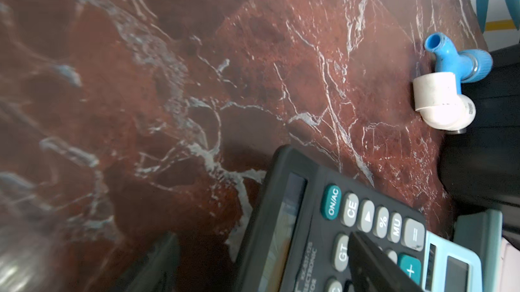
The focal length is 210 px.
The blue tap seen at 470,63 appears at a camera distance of 24.3 cm.
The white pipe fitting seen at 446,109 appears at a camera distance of 20.1 cm.
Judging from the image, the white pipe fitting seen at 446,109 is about 6.7 cm long.
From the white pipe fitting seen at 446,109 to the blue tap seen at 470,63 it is 9.2 cm.
